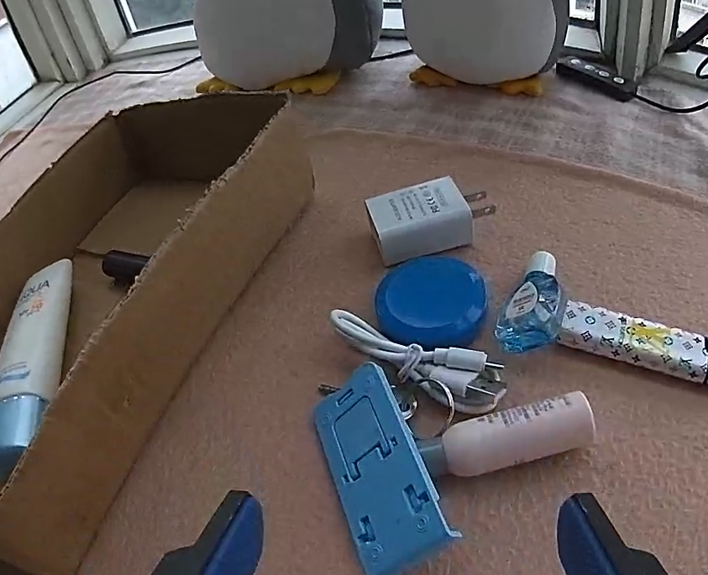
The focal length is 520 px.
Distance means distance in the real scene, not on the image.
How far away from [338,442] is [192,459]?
0.07 metres

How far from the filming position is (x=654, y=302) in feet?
0.69

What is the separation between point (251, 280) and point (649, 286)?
0.20m

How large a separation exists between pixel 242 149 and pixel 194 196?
0.05 m

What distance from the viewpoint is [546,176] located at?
284 millimetres

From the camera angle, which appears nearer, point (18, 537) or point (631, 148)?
point (18, 537)

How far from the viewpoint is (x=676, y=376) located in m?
0.18

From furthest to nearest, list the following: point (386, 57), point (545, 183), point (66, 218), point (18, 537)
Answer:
point (386, 57), point (66, 218), point (545, 183), point (18, 537)

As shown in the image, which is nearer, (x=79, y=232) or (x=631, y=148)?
(x=631, y=148)

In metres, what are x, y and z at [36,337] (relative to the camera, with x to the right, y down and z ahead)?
(-0.165, 0.020, 0.232)

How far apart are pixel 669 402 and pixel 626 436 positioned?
0.085ft

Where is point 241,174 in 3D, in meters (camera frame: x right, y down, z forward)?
(-0.052, -0.053, 0.231)

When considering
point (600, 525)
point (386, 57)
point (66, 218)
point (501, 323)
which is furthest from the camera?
point (386, 57)

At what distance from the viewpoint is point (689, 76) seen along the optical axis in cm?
34.1

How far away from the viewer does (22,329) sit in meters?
0.24

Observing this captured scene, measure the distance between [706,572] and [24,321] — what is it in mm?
332

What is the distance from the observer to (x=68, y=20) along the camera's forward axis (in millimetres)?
599

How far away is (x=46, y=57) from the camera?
622mm

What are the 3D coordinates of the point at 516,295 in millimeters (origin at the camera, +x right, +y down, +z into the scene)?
(68, 2, 211)

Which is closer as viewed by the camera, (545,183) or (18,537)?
(18,537)

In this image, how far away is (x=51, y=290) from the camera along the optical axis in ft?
0.86

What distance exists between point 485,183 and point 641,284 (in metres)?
0.11

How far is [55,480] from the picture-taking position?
0.16 m
